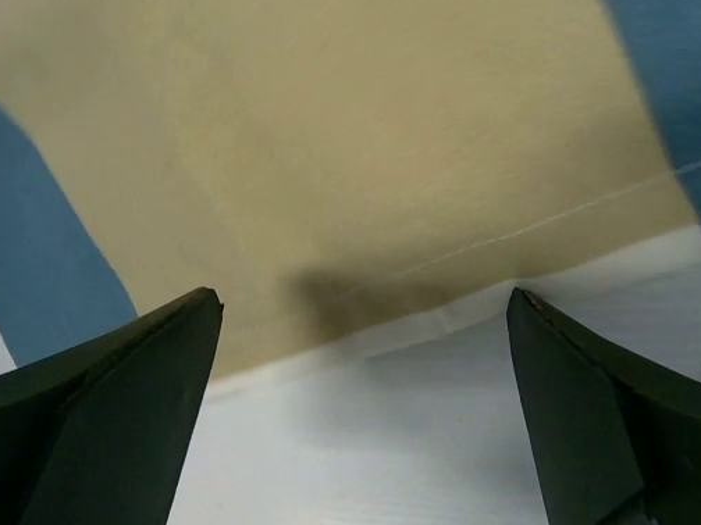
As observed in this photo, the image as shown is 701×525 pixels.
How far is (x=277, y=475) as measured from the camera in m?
0.225

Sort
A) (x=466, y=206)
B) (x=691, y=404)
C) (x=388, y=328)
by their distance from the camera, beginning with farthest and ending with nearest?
(x=388, y=328) → (x=466, y=206) → (x=691, y=404)

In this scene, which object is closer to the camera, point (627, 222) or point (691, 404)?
point (691, 404)

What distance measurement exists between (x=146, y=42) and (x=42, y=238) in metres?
0.112

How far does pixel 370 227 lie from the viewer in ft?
0.530

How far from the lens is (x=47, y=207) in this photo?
233 mm

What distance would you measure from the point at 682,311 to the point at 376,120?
0.092 metres

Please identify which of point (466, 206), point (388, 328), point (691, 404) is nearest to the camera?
point (691, 404)

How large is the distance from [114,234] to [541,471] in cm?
17.7

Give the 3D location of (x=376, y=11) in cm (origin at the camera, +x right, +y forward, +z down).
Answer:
(0.7, 13.7, -6.5)

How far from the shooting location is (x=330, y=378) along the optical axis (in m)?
0.192

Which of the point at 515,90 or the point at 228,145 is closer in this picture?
the point at 515,90

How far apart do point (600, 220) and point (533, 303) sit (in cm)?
2.6

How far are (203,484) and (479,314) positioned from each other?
6.52 inches

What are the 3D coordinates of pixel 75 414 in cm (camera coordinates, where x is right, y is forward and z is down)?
(-4.1, 8.5, 2.3)

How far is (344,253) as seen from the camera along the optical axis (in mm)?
170

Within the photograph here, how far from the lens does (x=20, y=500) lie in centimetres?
7.3

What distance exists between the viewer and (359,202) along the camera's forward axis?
0.160m

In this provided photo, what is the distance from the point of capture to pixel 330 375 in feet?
0.627

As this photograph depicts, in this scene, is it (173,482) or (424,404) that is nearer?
(173,482)

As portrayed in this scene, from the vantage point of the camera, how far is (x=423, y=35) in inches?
5.27

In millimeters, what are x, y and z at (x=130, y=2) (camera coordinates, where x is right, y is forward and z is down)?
(-70, 174, -83)

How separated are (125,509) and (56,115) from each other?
0.164 metres
